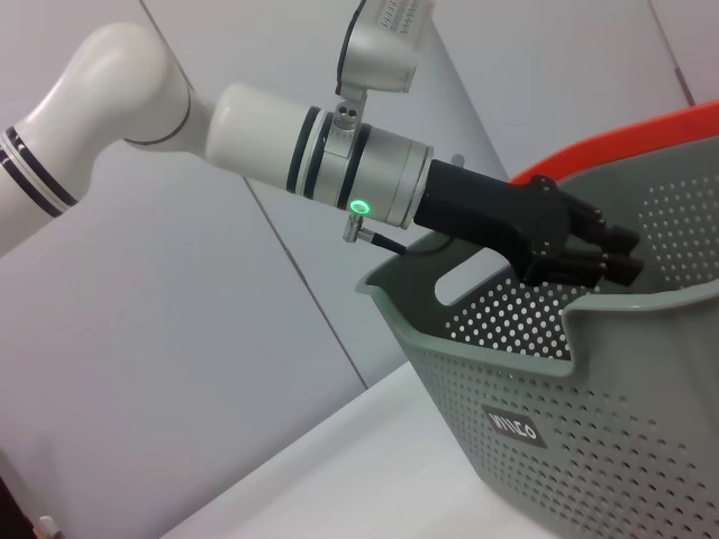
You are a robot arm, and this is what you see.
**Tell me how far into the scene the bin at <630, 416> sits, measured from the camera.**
12.0 in

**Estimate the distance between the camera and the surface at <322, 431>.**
33.3 in

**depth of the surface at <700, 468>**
11.3 in

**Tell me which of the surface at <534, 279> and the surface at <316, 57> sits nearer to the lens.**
The surface at <534, 279>

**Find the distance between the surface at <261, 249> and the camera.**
34.3 in

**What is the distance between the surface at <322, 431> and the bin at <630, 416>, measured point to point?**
22.9 in

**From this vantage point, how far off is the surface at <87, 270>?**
31.7 in

